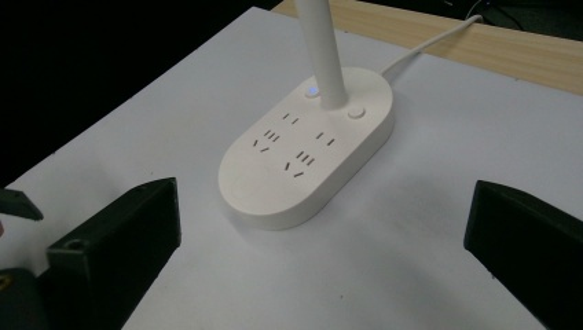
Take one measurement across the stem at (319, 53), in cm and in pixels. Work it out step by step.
True span ≈ 2.2 cm
Edge pixels: (309, 56), (337, 49)
Span in pixels = √((337 - 309)² + (56 - 49)²) = 29 px
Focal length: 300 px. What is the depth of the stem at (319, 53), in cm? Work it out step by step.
Distance = focal length × true span / span in pixels = 300 × 2.2 / 29 = 22.8 cm
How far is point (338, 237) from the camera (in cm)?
22.7
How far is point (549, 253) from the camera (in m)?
0.066
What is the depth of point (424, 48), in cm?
31.8
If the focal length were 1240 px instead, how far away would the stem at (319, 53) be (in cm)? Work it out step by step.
Distance = focal length × true span / span in pixels = 1240 × 2.2 / 29 = 94.1 cm
